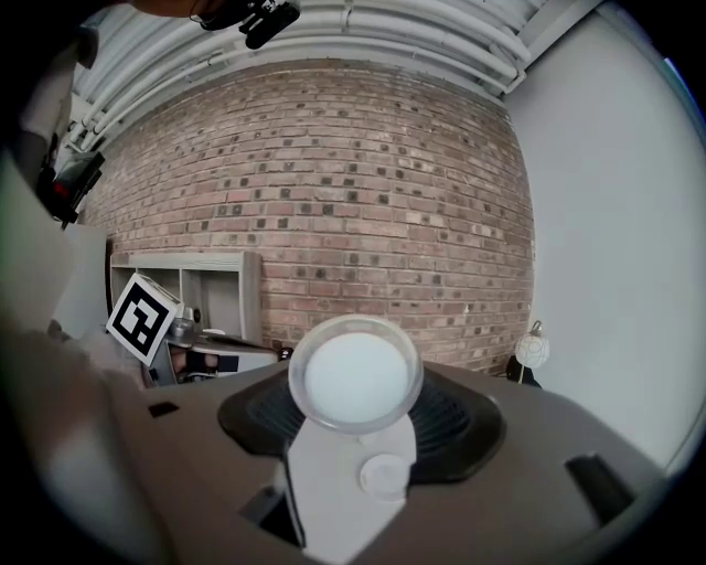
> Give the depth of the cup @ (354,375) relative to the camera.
Estimated at 7.0 centimetres.
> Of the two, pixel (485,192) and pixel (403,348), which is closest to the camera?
Pixel (403,348) is closer.
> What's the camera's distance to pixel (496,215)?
I'd estimate 64.7 centimetres.
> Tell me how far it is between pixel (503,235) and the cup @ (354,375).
Around 97.9 centimetres, point to point.
